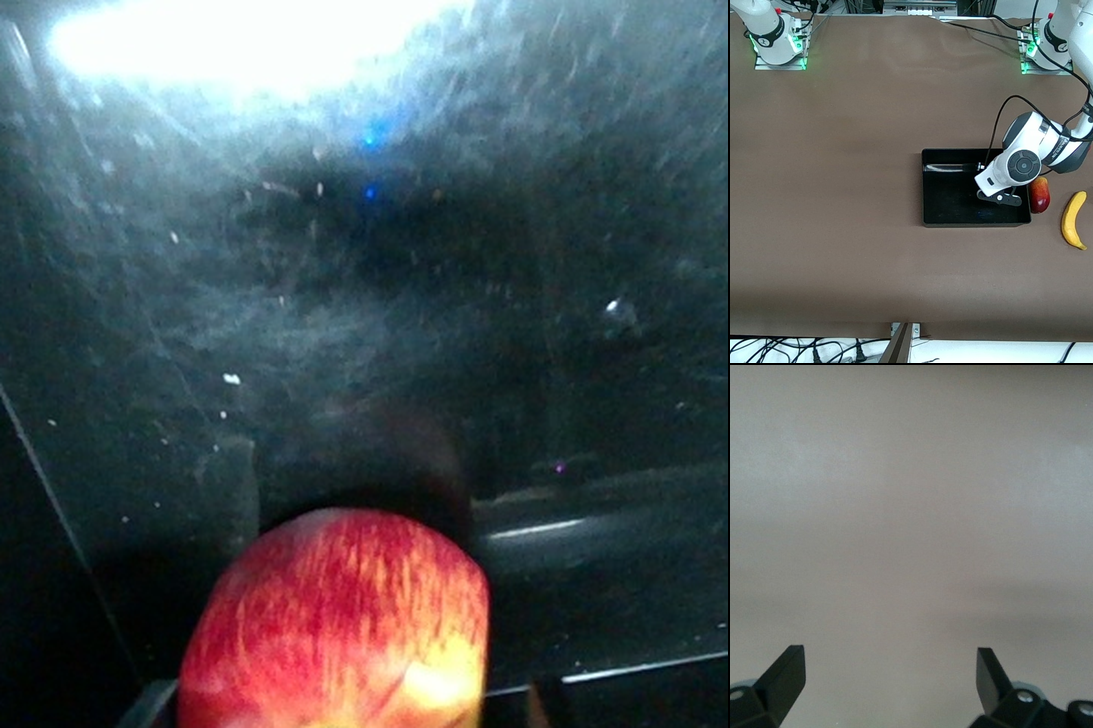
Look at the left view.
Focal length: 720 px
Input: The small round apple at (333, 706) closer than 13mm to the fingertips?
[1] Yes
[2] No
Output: [2] No
